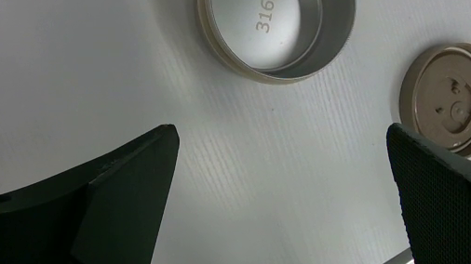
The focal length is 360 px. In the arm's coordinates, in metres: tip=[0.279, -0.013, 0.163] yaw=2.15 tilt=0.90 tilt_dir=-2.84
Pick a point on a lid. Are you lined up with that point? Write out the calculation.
Lid: pixel (452, 86)
Going straight down, the gripper lands at: (220, 108)
Offset right in the picture ≈ 0.235 m
Offset up in the picture ≈ 0.015 m
Picture right, in the arm's axes = (cos(yaw), sin(yaw)) = (cos(2.15), sin(2.15)) = (-0.547, 0.837)
Picture up, in the arm's axes = (-sin(yaw), cos(yaw)) = (-0.837, -0.547)
Move = offset right * picture right + offset up * picture up = 0.235 * (-0.547, 0.837) + 0.015 * (-0.837, -0.547) = (-0.141, 0.188) m
New position = tip + move = (0.279, -0.013) + (-0.141, 0.188) = (0.138, 0.175) m
Distance to move = sqrt((-0.141)^2 + 0.188^2) = 0.235 m
Lined up (within 0.02 m)? 0.235 >= 0.02, so no
